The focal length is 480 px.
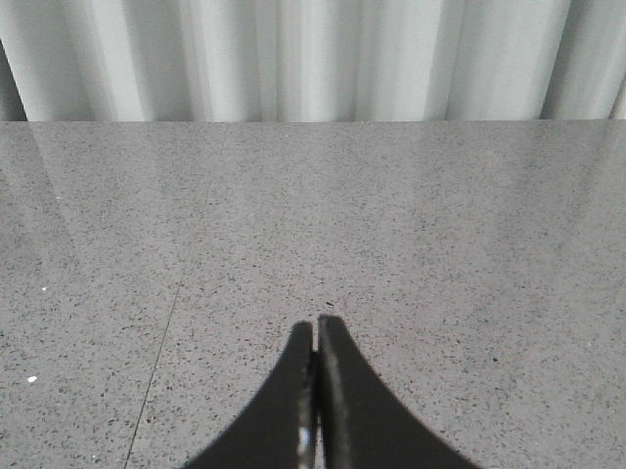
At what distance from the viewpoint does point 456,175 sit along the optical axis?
552mm

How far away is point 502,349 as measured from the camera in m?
0.347

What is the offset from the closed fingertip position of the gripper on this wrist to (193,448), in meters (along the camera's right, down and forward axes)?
(-0.072, 0.101, 0.169)

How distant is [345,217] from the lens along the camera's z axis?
18.98 inches

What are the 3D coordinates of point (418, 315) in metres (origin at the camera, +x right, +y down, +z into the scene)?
(0.084, 0.071, 0.373)

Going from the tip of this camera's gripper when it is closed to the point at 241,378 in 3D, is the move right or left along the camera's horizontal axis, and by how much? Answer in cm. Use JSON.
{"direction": "left", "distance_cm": 4.9}

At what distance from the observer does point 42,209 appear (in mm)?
491

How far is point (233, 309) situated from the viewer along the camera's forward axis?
37.7 cm

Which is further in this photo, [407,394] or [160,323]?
[160,323]

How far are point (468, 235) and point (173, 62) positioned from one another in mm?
449

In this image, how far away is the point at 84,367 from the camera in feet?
1.090

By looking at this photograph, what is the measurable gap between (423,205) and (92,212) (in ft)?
1.102

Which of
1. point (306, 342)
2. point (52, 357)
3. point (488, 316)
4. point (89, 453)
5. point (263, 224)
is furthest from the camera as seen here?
point (263, 224)

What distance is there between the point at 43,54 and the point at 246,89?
264 mm

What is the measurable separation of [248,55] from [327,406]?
0.610m

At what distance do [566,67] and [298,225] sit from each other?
1.573ft

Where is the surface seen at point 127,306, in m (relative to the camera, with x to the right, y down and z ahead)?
(-0.143, 0.065, 0.379)

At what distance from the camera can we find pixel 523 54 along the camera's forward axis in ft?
2.112

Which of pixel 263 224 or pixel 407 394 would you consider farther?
pixel 263 224

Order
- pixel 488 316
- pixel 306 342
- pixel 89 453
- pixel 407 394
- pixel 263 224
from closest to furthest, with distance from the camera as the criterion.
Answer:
pixel 306 342, pixel 89 453, pixel 407 394, pixel 488 316, pixel 263 224

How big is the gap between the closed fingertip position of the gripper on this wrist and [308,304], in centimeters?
26.8

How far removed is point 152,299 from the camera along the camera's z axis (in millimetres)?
385

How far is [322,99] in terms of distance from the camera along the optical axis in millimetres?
663

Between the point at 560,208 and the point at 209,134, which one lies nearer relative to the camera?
the point at 560,208

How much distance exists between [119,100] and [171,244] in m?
0.317

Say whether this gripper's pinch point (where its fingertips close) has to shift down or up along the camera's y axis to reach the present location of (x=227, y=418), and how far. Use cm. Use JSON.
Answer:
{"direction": "down", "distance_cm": 9.0}

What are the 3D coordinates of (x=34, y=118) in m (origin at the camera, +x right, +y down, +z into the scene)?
(-0.381, -0.145, 0.673)
